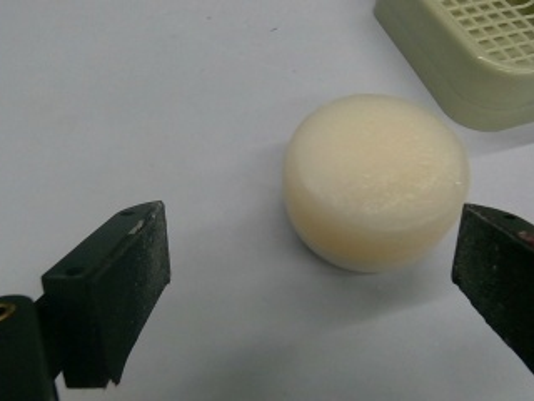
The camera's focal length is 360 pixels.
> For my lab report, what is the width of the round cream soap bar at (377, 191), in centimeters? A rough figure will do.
7
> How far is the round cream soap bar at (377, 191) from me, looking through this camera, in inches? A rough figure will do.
5
